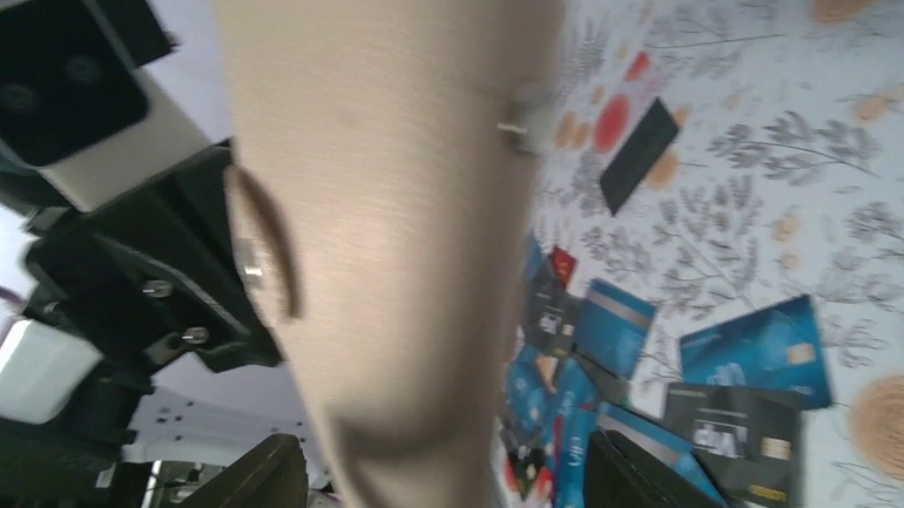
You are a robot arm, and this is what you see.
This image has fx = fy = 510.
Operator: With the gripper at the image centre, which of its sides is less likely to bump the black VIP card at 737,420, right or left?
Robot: Left
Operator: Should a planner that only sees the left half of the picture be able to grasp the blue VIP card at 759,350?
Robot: No
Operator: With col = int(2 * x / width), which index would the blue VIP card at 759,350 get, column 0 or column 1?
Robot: Column 1
